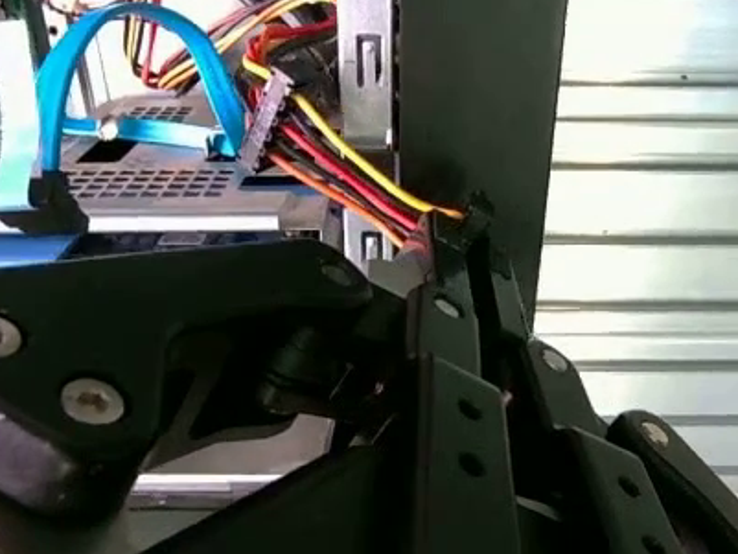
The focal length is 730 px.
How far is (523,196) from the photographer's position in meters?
0.172

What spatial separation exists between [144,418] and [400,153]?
4.26 inches

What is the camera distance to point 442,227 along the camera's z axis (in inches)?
5.95

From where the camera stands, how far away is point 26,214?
5.54 inches

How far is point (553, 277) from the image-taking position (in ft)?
1.242

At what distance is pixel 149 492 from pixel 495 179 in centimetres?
14.4

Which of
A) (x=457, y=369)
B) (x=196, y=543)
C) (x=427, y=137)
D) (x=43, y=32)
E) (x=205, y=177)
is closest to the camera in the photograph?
(x=196, y=543)

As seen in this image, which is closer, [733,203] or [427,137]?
[427,137]

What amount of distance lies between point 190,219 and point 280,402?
0.107 metres

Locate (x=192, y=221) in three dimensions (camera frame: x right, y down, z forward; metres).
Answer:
(-0.049, -0.015, 0.207)

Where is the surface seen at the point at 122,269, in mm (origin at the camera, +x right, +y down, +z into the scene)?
(-31, -1, 93)

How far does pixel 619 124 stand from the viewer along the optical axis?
338mm

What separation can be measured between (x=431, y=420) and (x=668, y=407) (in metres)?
0.374

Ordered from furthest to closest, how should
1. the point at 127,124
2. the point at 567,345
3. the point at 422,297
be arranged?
the point at 567,345, the point at 127,124, the point at 422,297

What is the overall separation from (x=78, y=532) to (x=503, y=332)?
0.261 ft

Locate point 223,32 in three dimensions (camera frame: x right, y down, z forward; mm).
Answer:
(-47, -80, 245)

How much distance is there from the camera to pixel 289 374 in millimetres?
111

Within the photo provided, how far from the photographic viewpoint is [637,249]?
1.209ft

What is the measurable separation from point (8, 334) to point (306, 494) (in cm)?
3.5

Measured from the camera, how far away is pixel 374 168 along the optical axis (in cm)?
16.4

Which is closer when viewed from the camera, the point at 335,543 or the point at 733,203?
the point at 335,543

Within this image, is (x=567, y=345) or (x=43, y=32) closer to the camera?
(x=43, y=32)

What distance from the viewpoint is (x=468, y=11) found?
15.3 centimetres
